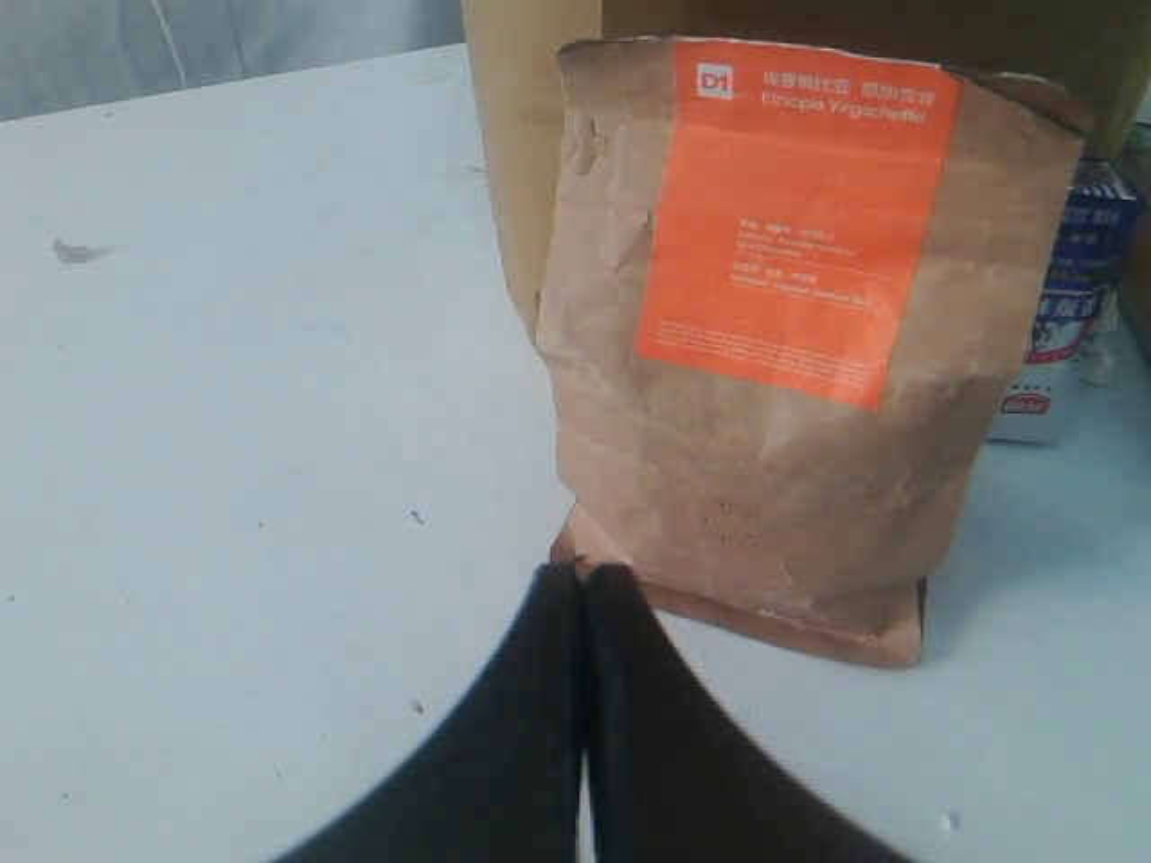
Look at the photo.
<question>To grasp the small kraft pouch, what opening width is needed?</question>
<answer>118 mm</answer>
